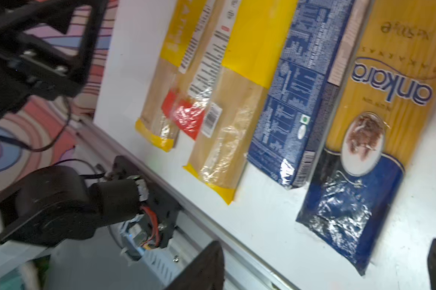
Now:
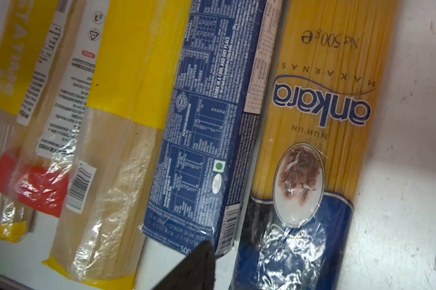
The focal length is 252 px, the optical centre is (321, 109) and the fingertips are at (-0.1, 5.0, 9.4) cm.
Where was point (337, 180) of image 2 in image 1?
[394, 146]
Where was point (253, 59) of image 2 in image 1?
[340, 42]
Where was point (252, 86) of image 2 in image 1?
[336, 63]
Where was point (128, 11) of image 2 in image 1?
out of view
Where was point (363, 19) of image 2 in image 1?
out of view
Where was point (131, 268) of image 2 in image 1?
[234, 184]
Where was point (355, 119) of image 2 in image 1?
[417, 99]
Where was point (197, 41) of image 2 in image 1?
[301, 24]
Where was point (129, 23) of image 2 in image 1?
[255, 8]
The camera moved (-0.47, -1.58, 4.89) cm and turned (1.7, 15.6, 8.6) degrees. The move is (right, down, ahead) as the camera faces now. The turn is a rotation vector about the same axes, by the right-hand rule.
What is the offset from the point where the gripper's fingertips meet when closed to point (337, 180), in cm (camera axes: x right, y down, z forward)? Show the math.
Same point in image 1: (394, 146)
Lens distortion: small
With the camera's turn undone = (394, 146) rotated by (-1.7, -15.6, -8.6) degrees = (329, 146)
Shift in y = 146 - 180 = -34 px
Pixels from centre = 146 - 109 = 37 px
Depth = (focal length * move down - pixels from centre * move ahead) / shift = (252 * (-1.58) - 37 * 4.89) / (-34) = (-398.16 - 180.93) / (-34) = -579.09 / (-34) = 17.0 cm
Right of the camera: about 1.1 cm
Down from the camera: about 4.5 cm
From the fingertips = (right, down, depth) - fingertips = (1.1, 4.5, 17.0) - (-0.1, 5.0, 9.4) = (1.2, -0.5, 7.6) cm
Between the fingers? no
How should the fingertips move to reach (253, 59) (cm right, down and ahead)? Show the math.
Same point in image 1: (340, 42)
Lens distortion: small
With the camera's turn undone = (340, 42) rotated by (-1.7, -15.6, -8.6) degrees = (261, 52)
Shift in x = 261 - 253 = 8 px, too small to triangulate
Depth: about 18.9 cm
Right of the camera: about -5.1 cm
Down from the camera: about -3.5 cm
From the fingertips = (right, down, depth) - fingertips = (-5.1, -3.5, 18.9) - (-0.1, 5.0, 9.4) = (-5.0, -8.5, 9.5) cm
Between the fingers? no
